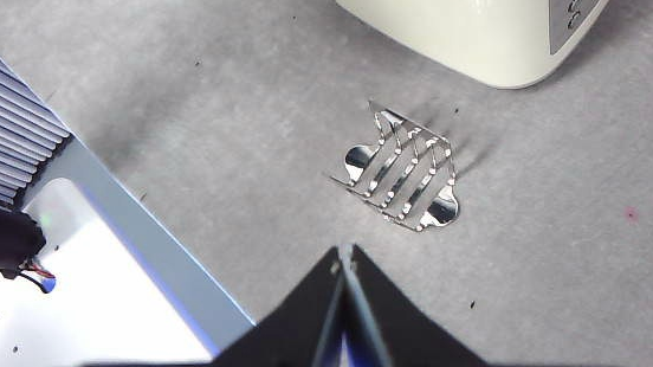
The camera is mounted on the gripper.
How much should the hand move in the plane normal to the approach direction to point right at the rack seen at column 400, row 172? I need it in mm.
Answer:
Shift 48 mm right and 109 mm down.
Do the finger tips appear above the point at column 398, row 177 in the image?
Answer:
No.
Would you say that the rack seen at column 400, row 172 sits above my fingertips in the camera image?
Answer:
Yes.
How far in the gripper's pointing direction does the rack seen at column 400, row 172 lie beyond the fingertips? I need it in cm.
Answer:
32.5 cm.
